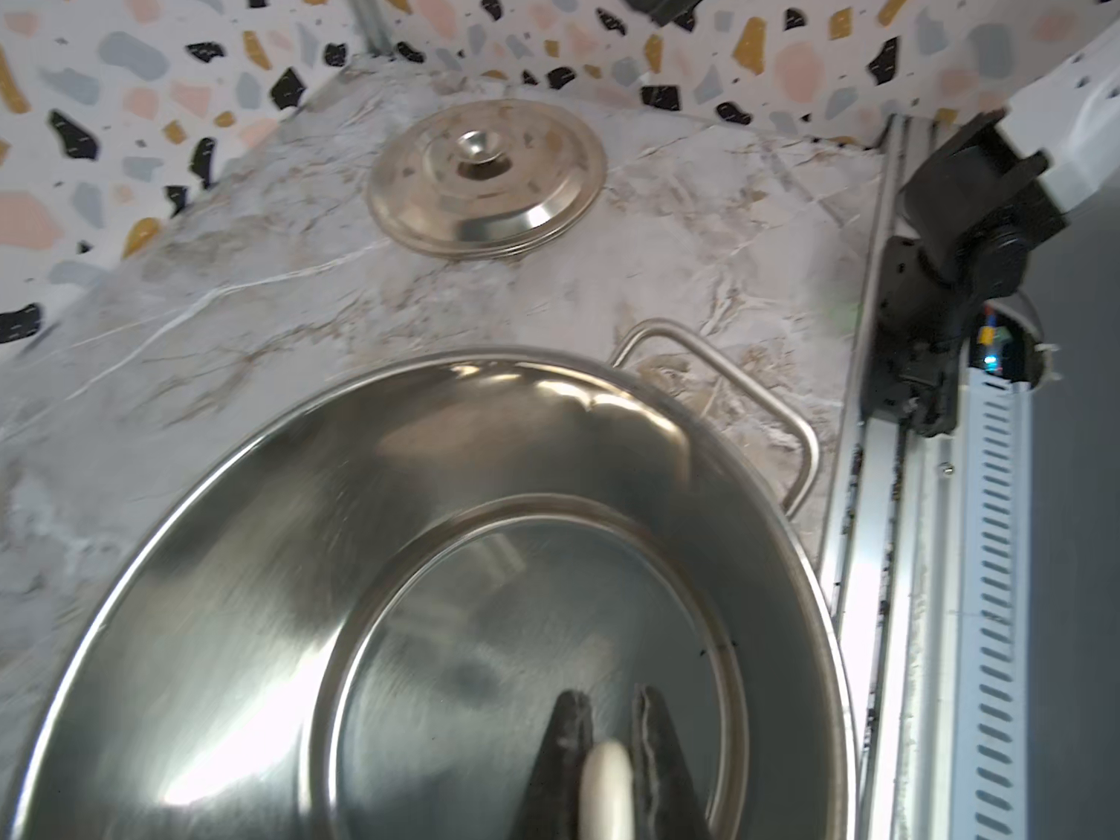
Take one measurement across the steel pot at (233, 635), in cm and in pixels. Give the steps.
Real size ≈ 25.3 cm
Opposite edges: (101, 603), (820, 603)
Apparent size = 820 - 101 = 719 px
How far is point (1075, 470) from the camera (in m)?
0.384
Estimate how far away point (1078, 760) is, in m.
0.295
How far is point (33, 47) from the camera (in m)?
0.436
